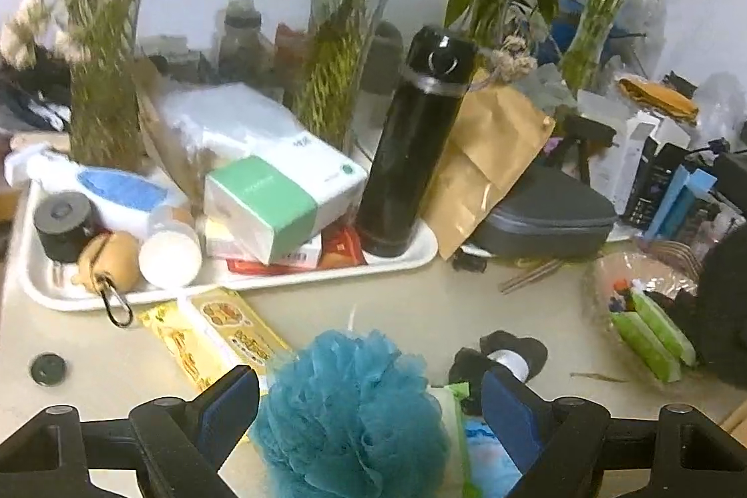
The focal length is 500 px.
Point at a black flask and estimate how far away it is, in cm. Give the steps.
Pixel: (416, 145)
Opposite edges: (382, 133), (441, 153)
Apparent span = √((441 - 382)² + (153 - 133)²) = 62 px
Physical span ≈ 6.0 cm
Distance from the camera = focal length · physical span / apparent span = 500 · 6.0 / 62 = 48.4 cm
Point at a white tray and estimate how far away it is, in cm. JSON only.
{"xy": [62, 285], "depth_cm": 37.1}
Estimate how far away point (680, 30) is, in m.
1.157
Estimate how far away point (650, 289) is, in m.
0.601
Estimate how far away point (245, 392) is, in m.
0.125
